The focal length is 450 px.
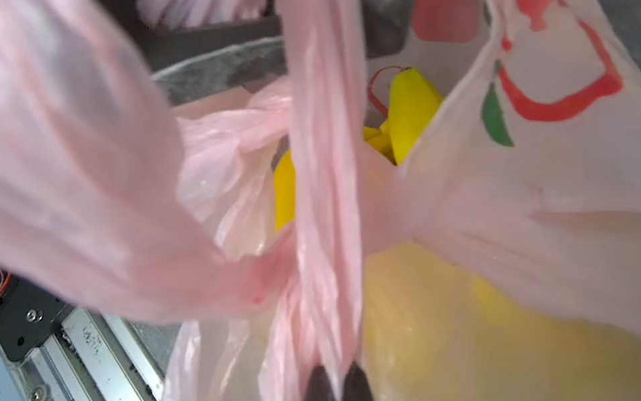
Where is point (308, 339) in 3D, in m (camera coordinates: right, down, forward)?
(-0.002, 0.025, 0.093)

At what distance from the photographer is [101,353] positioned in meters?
0.36

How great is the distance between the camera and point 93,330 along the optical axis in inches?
14.61

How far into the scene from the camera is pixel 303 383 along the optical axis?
0.311 ft

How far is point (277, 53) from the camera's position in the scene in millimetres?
92

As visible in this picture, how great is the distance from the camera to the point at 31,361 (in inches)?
14.96

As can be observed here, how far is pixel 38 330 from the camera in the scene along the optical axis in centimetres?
37.5

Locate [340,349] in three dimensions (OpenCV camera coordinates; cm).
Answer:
(0.4, 2.6, 9.0)

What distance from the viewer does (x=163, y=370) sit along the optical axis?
34.7cm

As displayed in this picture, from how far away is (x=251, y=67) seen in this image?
3.74 inches

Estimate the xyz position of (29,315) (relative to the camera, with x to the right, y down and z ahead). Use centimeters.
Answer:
(-22.4, 7.9, 37.8)

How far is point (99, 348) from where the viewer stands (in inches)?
14.42
